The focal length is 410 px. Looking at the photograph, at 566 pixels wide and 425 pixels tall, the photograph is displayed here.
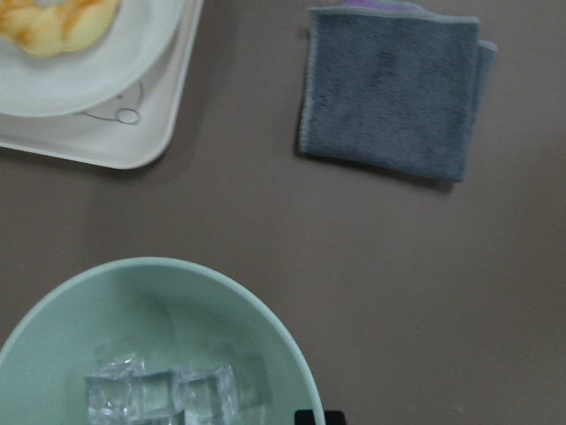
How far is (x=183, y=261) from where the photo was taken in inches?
12.05

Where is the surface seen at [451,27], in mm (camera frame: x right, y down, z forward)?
(125, -137, 305)

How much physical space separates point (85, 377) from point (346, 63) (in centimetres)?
26.2

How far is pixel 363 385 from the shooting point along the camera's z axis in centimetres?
30.1

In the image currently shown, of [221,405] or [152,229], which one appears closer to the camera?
[221,405]

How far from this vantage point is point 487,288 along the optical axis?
305 millimetres

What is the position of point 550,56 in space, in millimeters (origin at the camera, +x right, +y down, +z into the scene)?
(205, -119, 314)

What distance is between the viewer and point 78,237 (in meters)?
0.30

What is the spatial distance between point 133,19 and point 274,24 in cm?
10.9

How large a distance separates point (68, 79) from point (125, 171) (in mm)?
84

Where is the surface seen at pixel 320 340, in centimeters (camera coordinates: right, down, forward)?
(2.7, 9.5, 30.2)

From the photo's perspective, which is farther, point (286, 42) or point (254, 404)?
point (286, 42)

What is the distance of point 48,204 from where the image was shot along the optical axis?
30.6 centimetres

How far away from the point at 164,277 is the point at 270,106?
174 mm

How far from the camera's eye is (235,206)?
1.007 feet

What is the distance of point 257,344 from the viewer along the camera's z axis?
194 mm

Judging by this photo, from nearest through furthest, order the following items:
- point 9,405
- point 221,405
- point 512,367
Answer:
point 9,405 → point 221,405 → point 512,367

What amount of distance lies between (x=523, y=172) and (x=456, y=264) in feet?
0.28

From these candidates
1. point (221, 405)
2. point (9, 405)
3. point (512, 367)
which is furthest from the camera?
point (512, 367)

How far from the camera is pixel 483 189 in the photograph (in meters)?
0.31

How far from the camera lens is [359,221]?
0.31m

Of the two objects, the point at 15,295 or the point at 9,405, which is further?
the point at 15,295

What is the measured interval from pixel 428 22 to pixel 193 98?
0.18m
